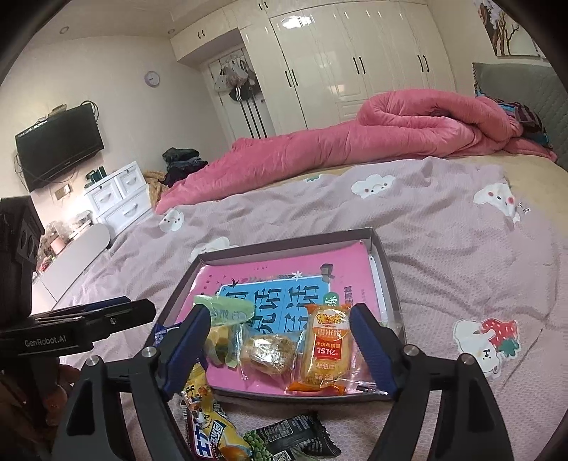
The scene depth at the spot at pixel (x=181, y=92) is 2114 mm.
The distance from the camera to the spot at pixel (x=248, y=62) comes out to 2272 mm.
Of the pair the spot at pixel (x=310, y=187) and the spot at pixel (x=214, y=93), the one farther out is the spot at pixel (x=214, y=93).
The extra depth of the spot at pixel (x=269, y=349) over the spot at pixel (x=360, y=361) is 34 mm.
